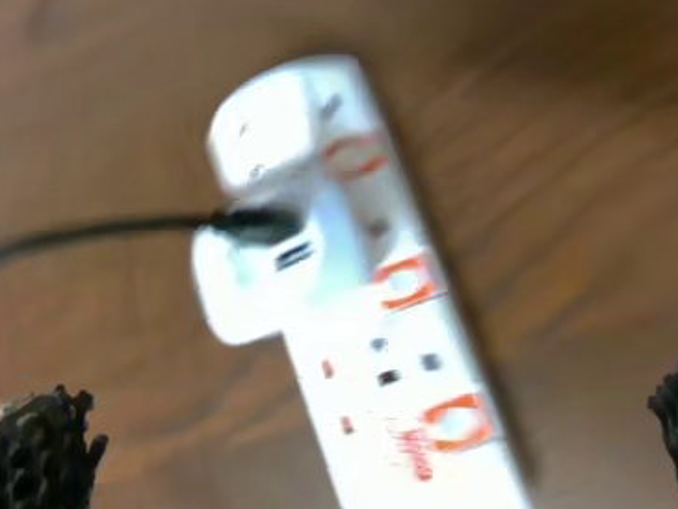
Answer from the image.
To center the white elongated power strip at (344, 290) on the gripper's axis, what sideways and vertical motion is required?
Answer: Left: 0.1 inches, down: 1.7 inches.
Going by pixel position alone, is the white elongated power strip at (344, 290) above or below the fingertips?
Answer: Above.
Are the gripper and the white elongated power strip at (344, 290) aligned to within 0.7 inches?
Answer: Nope.
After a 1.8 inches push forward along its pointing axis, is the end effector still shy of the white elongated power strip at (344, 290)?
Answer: Yep.
